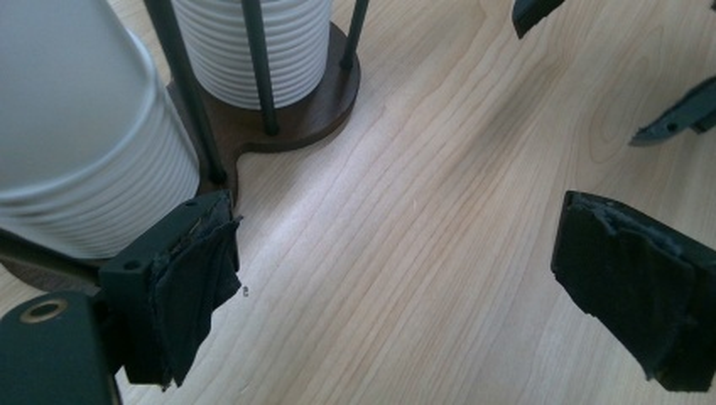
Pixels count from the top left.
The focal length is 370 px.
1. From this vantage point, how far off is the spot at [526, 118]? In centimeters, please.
24.1
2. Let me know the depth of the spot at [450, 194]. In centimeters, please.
20.9
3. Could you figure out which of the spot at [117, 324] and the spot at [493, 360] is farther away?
spot at [493, 360]
